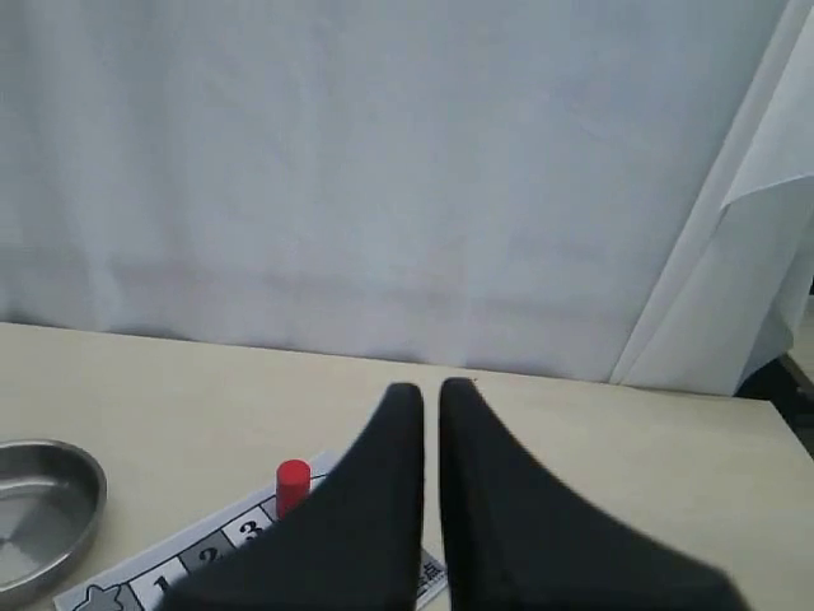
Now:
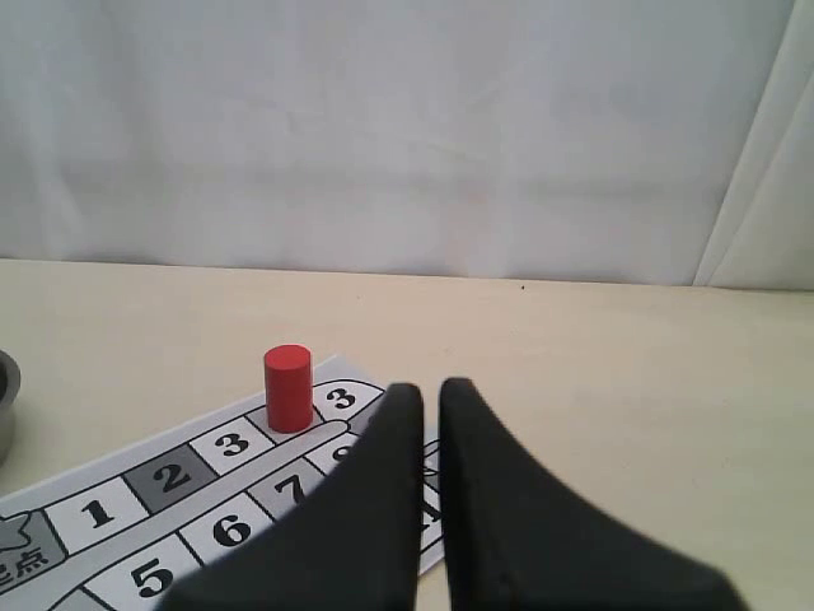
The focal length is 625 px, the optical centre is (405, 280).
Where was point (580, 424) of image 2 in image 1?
hidden
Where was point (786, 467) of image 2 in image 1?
hidden
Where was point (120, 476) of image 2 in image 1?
[176, 556]
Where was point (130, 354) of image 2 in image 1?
[172, 440]
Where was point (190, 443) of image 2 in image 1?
[222, 529]
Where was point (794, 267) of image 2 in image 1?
[687, 375]
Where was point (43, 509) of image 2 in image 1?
[128, 583]
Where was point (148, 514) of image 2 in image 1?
hidden
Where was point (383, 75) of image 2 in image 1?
[376, 220]
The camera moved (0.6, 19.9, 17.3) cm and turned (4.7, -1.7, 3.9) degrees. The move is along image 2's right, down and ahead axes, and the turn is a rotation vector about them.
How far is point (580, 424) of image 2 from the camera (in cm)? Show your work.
Same point in image 1: hidden, so can't triangulate
Estimated depth: about 48.4 cm
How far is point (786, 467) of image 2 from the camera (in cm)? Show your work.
Same point in image 1: hidden, so can't triangulate
Estimated depth: about 45.0 cm
